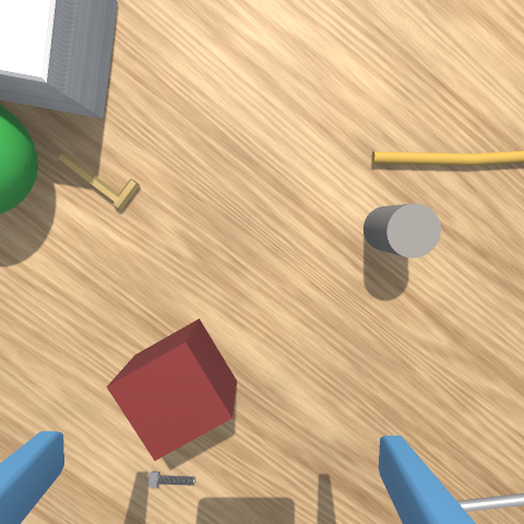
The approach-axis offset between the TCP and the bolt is four inches.
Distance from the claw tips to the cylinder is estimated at five inches.
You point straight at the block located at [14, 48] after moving three inches to the left and five inches up.
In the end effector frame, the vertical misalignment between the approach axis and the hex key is three inches up.
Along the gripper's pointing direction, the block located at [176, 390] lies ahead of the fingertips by three inches.
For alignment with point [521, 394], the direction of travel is right.
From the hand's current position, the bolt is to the left.
